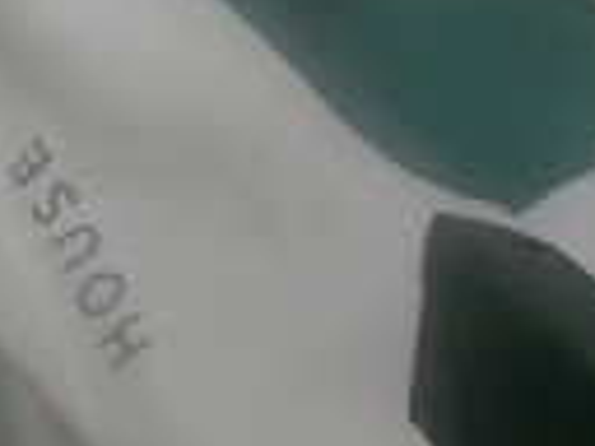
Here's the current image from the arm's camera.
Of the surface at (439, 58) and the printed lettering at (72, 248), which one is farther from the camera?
the surface at (439, 58)
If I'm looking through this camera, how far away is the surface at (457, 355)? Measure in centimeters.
roughly 9.6 cm
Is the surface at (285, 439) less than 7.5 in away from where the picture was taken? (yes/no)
yes
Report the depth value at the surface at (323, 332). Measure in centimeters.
roughly 16.2 cm
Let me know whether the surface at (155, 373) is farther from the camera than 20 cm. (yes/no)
no
